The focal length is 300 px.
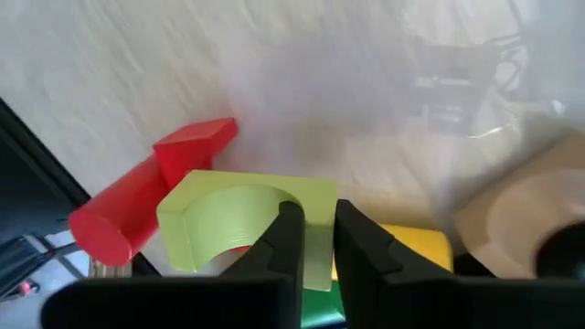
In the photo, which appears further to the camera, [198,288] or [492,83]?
[492,83]

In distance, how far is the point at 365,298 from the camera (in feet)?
0.25

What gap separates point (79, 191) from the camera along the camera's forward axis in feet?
0.63

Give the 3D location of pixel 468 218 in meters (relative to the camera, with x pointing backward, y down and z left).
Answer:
(-0.138, 0.025, -0.082)

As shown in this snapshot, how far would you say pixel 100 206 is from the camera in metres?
0.11

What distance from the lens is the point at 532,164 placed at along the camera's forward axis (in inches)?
5.02

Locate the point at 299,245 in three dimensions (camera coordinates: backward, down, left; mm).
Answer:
(-70, 19, -2)

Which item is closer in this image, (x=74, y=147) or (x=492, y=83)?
(x=492, y=83)

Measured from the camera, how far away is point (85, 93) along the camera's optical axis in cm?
16.0

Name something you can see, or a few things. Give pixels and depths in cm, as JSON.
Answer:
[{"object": "lime-green arched toy block", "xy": [239, 217], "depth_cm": 10.9}]

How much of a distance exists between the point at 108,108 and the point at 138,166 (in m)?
0.05

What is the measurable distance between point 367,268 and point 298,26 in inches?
3.93

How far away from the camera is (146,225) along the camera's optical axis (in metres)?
0.12

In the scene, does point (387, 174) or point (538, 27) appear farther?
point (387, 174)

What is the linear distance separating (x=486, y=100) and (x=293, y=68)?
3.22 inches

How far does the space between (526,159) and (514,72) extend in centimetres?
3.9

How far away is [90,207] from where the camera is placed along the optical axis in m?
0.11

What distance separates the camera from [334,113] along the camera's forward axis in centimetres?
13.7
